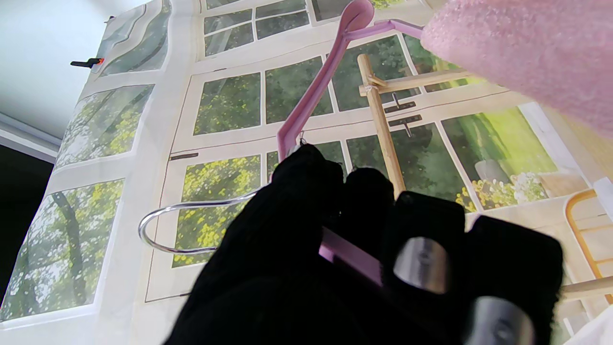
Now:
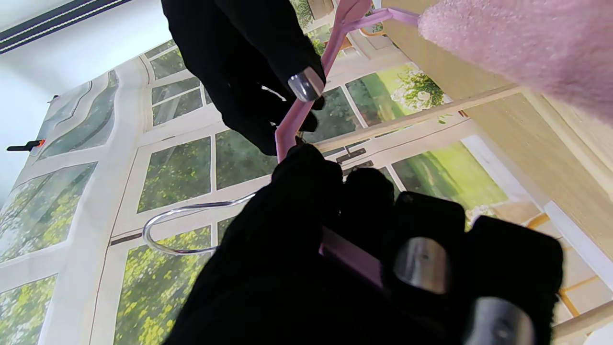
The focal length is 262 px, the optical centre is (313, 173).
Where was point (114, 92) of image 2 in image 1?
[167, 18]
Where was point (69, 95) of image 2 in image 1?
[124, 17]
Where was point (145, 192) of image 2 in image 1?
[199, 117]
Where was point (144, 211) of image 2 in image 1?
[199, 134]
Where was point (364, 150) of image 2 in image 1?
[413, 104]
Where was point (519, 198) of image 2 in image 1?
[569, 171]
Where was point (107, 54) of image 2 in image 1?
out of view
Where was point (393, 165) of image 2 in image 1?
[443, 122]
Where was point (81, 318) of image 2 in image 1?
[147, 217]
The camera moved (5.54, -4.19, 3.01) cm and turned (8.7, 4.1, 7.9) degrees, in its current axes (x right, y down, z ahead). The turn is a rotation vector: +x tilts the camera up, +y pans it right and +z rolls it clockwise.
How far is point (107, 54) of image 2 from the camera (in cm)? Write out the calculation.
Same point in image 1: out of view, so can't triangulate
Estimated depth ≈ 89.4 cm
